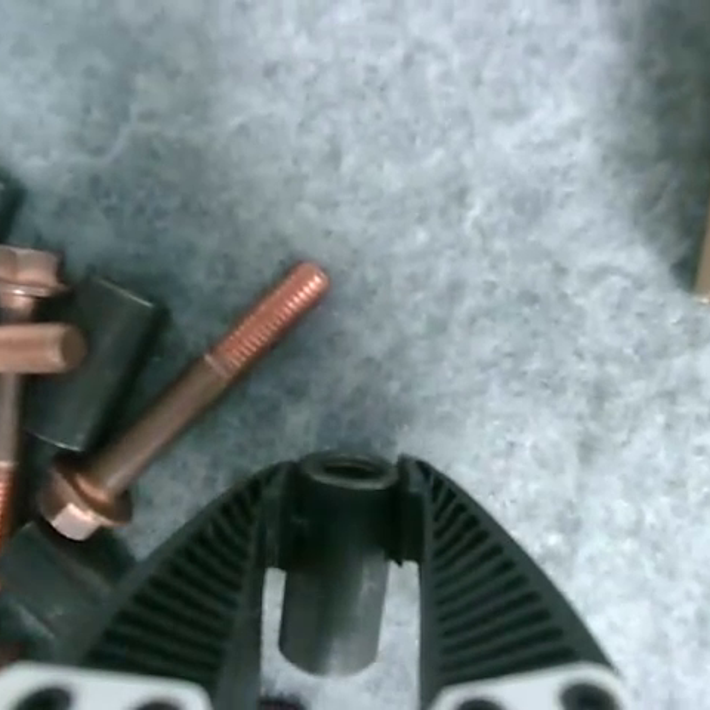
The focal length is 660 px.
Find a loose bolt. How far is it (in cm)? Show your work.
Location: (187, 391)
Endpoints: (52, 524), (286, 332)
Size in pixels = √((286 - 52)² + (524 - 332)²) = 303 px
Physical size ≈ 5.9 cm
Distance from the camera = focal length × physical size / size in pixels = 660 × 5.9 / 303 = 12.9 cm
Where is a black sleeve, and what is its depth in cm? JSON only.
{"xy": [335, 568], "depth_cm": 11.2}
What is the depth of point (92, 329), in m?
0.130
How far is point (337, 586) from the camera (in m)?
0.113
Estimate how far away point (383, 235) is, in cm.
13.9
